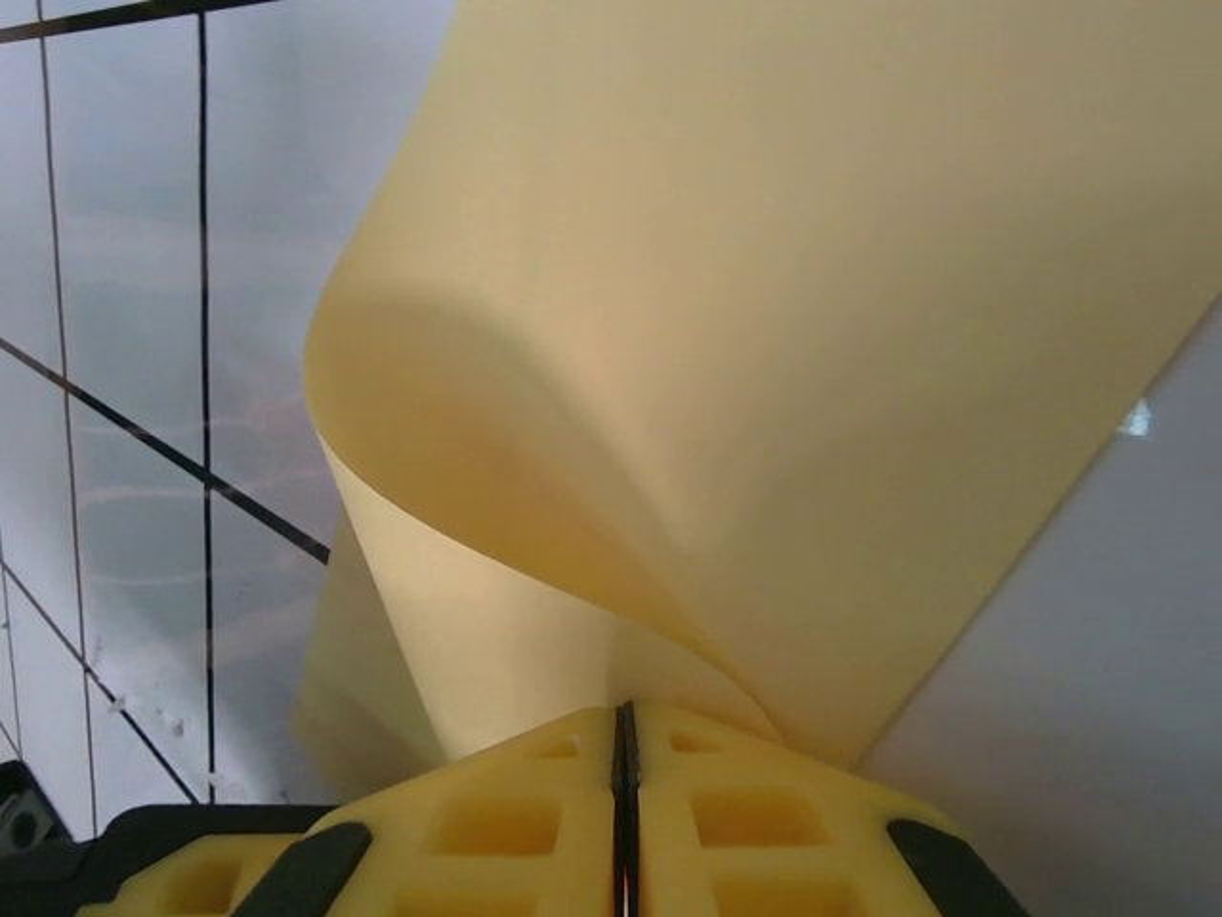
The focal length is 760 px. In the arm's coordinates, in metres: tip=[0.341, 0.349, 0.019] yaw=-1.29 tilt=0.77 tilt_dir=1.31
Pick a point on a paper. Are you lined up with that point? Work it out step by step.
Paper: at (802, 287)
Spot straight below the gripper: (657, 727)
Gap right in the picture ≈ 0.022 m
Gap up in the picture ≈ 0.053 m
Picture right, in the arm's axes = (cos(yaw), sin(yaw)) = (cos(-1.29), sin(-1.29)) = (0.277, -0.961)
Picture up, in the arm's axes = (-sin(yaw), cos(yaw)) = (0.961, 0.277)
Move = gap right × picture right + gap up × picture up = 0.022 × (0.277, -0.961) + 0.053 × (0.961, 0.277) = (0.057, -0.006) m
Goal = tip + move = (0.341, 0.349) + (0.057, -0.006) = (0.398, 0.343) m
Length of the move = √(0.057² + (-0.006)²) = 0.057 m
Lined up (within 0.02 m)? 0.057 ≥ 0.02, so no
